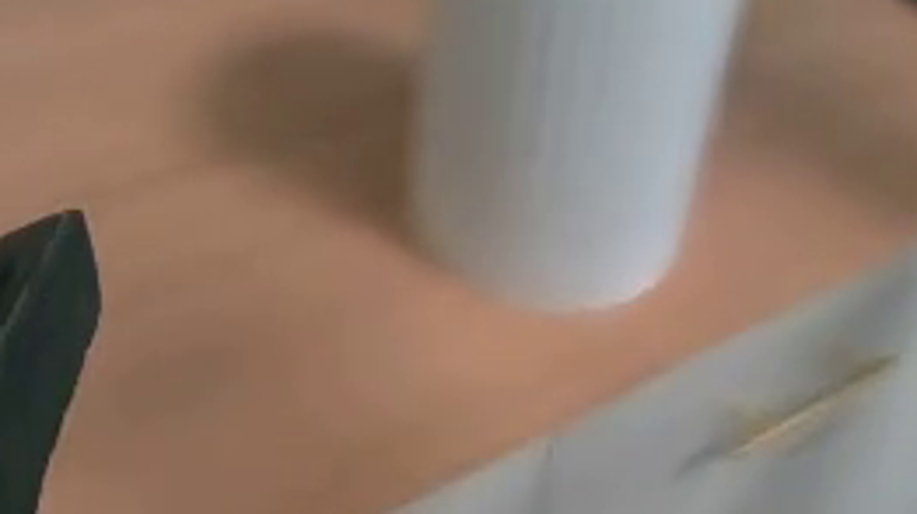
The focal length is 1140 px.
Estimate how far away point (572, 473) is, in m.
0.606
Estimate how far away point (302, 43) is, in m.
0.723
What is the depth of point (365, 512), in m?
0.472
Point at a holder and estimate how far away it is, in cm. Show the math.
Location: (589, 40)
Endpoints: (429, 48), (722, 76)
Span in pixels = √((722 − 429)² + (76 − 48)²) = 294 px
Physical span ≈ 12.9 cm
Distance = focal length × physical span / span in pixels = 1140 × 12.9 / 294 = 50.0 cm
